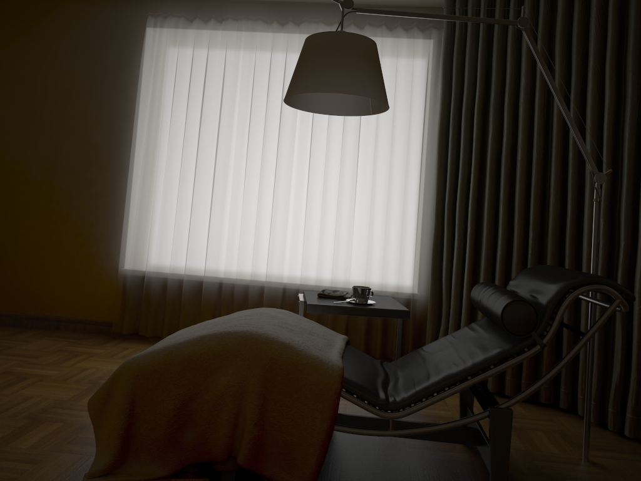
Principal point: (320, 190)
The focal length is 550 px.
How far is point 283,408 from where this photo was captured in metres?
1.88

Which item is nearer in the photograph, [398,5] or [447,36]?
[447,36]

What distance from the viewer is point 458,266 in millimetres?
3400

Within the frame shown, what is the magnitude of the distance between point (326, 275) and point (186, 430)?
1.93m

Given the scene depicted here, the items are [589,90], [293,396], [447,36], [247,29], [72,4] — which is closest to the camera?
[293,396]

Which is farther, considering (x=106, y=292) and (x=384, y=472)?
(x=106, y=292)

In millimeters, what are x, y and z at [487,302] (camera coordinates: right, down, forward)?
(624, 419, 2069)

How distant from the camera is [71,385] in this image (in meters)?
2.78

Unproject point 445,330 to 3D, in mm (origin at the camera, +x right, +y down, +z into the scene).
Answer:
(783, 875, 3465)

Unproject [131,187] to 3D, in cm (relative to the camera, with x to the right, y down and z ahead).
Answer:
(-133, -2, 390)

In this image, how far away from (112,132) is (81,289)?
115 cm

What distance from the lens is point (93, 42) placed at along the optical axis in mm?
4083

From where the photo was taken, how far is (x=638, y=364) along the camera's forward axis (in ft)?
8.44

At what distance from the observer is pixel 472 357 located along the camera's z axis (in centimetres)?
193

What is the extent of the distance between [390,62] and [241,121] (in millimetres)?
1110

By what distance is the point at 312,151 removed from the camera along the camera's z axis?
3787 mm

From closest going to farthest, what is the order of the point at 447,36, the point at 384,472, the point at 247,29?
the point at 384,472, the point at 447,36, the point at 247,29

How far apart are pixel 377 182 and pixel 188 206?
1332 millimetres

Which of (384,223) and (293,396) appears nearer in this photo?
(293,396)

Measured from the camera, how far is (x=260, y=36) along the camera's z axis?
12.7ft

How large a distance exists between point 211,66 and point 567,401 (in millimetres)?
3047

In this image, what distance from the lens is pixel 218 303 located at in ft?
12.5

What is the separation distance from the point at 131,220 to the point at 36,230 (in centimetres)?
76
